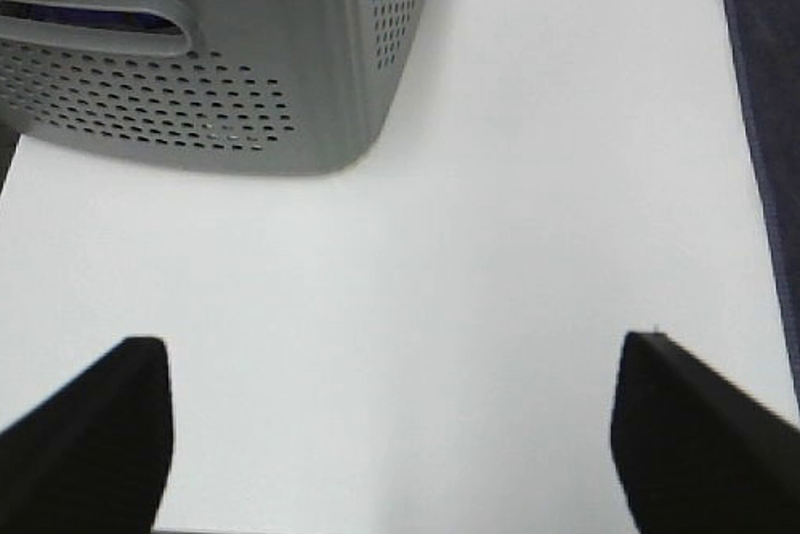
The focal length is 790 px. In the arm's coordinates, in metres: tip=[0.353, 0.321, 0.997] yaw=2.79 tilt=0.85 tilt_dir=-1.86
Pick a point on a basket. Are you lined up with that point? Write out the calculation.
Basket: pixel (263, 72)
Where the gripper would land if lowered vertically: (417, 531)
Offset right in the picture ≈ -0.064 m
Offset up in the picture ≈ 0.178 m
Picture right, in the arm's axes = (cos(yaw), sin(yaw)) = (cos(2.79), sin(2.79)) = (-0.939, 0.344)
Picture up, in the arm's axes = (-sin(yaw), cos(yaw)) = (-0.344, -0.939)
Move = offset right × picture right + offset up × picture up = -0.064 × (-0.939, 0.344) + 0.178 × (-0.344, -0.939) = (-0.001, -0.189) m
New position = tip + move = (0.353, 0.321) + (-0.001, -0.189) = (0.352, 0.132) m
Distance to move = √((-0.001)² + (-0.189)²) = 0.189 m
Lined up (within 0.02 m)? 0.189 ≥ 0.02, so no
